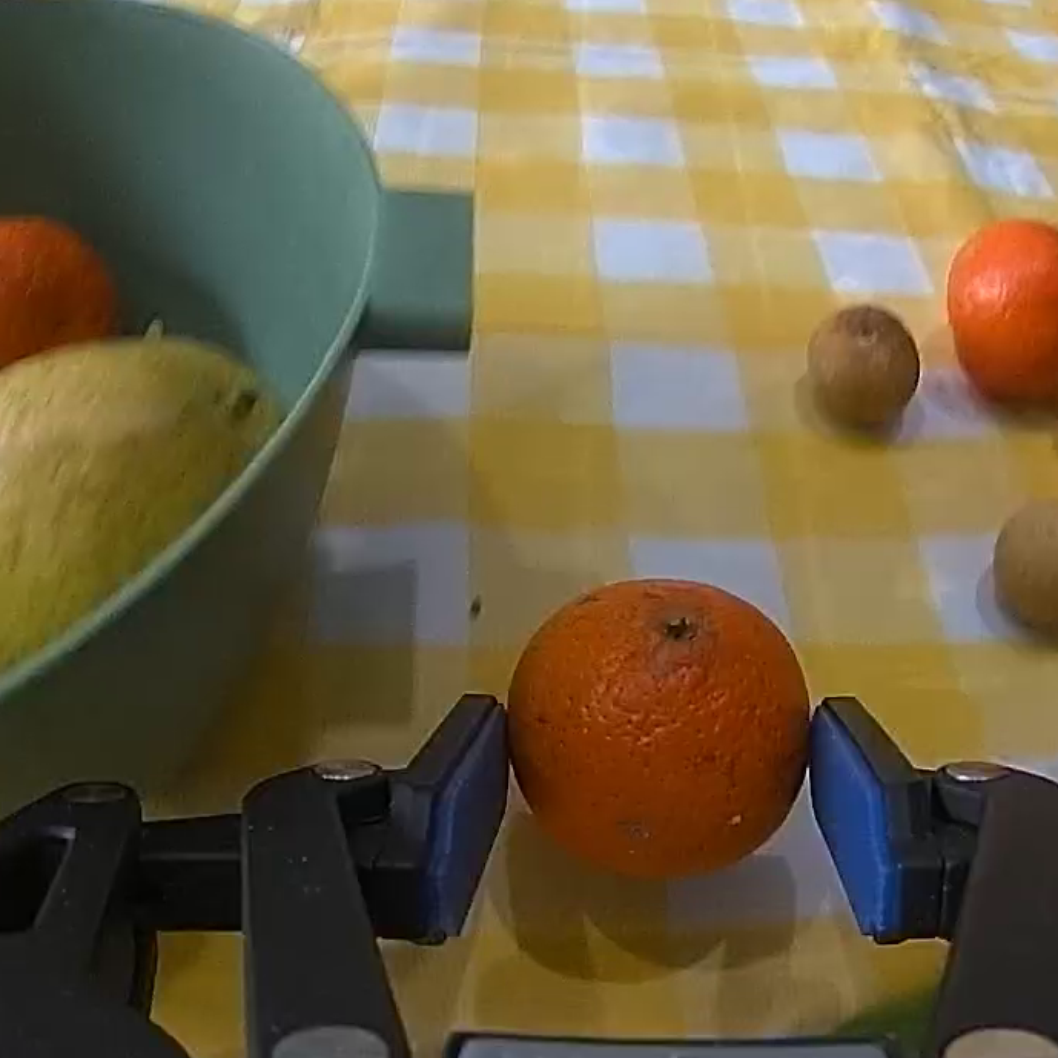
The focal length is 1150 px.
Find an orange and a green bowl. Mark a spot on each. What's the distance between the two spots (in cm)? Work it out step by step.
Orange: pixel (659, 725), depth ≈ 13.7 cm
Green bowl: pixel (298, 149), depth ≈ 19.5 cm
Offset in the image plane ≈ 11.0 cm
Depth offset = 19.5 − 13.7 = 5.8 cm
Straight-line distance = √(offset in the image plane² + depth offset²) = √(11.0² + 5.8²) = 12.4 cm
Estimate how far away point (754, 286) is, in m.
0.30
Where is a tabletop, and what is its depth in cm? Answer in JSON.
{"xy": [743, 165], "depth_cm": 34.4}
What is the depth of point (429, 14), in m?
0.39
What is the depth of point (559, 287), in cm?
28.8
